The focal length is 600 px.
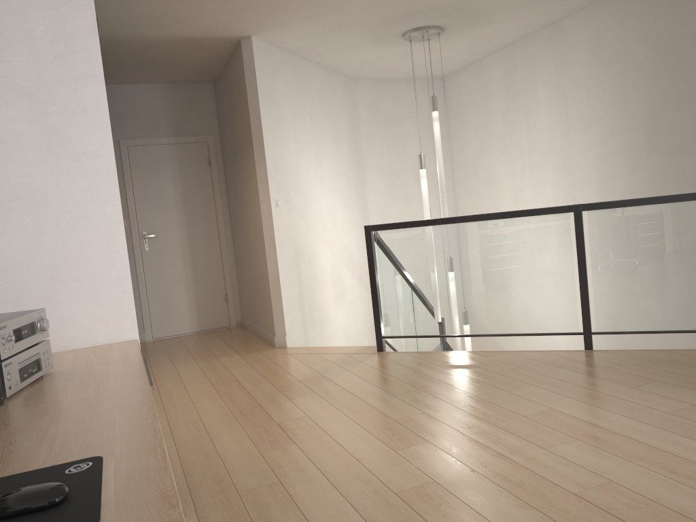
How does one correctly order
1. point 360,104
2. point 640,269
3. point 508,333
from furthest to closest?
point 360,104
point 508,333
point 640,269

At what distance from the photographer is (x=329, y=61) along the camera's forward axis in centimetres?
623

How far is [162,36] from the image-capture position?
193 inches

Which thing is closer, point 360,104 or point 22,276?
point 22,276

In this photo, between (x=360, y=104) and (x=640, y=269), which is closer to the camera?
(x=640, y=269)

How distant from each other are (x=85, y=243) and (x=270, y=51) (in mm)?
3886

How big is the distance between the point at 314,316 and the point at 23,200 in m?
4.05

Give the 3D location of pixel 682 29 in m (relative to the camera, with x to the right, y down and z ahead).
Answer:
(2.50, -1.73, 4.50)

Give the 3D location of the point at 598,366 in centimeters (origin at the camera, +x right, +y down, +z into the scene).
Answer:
(155, 65, 372)

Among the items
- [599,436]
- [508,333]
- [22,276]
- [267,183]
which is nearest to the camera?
[22,276]

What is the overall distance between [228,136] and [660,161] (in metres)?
4.02

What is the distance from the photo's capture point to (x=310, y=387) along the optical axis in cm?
395

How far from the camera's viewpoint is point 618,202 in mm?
3966

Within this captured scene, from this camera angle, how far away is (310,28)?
5.09 meters

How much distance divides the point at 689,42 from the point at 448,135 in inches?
136

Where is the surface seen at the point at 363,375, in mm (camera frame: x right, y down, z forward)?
(109, 780, 4105)

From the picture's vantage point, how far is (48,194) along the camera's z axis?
75.6 inches

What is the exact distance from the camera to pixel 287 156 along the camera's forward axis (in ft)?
18.2

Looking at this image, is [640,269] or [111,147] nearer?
[111,147]

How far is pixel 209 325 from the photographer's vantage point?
6646 millimetres

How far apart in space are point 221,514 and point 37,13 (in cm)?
187

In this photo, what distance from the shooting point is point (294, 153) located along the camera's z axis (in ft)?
18.7

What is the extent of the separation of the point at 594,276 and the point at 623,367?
69cm
